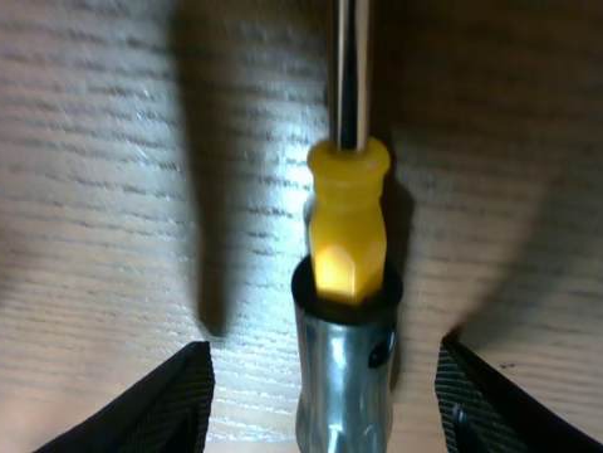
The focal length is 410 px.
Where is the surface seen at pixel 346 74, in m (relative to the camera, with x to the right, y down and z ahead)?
(0.006, -0.019, 0.050)

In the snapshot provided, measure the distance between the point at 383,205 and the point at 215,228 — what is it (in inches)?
1.19

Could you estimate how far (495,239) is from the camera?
6.9cm

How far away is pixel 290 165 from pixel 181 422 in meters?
0.063

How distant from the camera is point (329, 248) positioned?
0.197 ft

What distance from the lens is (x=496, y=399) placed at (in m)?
0.070

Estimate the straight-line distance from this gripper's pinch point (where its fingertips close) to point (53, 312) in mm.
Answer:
65

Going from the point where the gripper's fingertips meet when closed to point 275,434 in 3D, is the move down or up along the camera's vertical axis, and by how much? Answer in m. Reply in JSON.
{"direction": "down", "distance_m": 0.035}

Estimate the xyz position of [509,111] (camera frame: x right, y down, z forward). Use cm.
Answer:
(2.8, -1.6, 5.3)

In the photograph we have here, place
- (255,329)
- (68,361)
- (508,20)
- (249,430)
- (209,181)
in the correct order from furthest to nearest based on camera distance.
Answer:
(249,430)
(68,361)
(255,329)
(209,181)
(508,20)

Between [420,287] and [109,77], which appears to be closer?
[109,77]

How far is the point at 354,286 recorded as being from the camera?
2.47 inches

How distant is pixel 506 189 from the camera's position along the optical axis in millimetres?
62

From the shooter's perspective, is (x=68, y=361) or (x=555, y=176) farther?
(x=68, y=361)

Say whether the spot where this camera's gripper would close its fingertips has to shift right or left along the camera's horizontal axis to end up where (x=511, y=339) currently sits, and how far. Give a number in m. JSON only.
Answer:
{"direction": "right", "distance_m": 0.042}

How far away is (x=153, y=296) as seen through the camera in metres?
0.090

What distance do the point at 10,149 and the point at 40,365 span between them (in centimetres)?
7.7

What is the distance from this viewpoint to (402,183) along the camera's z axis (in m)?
0.063

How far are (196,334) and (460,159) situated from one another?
72mm

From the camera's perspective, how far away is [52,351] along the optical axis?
0.367 ft

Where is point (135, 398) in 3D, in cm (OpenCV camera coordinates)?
(-2.9, 3.0, 7.3)

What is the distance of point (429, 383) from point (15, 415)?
14.2 centimetres

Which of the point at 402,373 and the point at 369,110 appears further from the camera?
the point at 402,373

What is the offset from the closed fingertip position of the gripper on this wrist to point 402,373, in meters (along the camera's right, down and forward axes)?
(0.021, 0.002, 0.007)

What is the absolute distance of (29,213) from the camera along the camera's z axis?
7.7 centimetres

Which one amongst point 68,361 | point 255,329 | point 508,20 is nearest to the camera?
point 508,20

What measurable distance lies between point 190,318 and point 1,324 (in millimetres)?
50
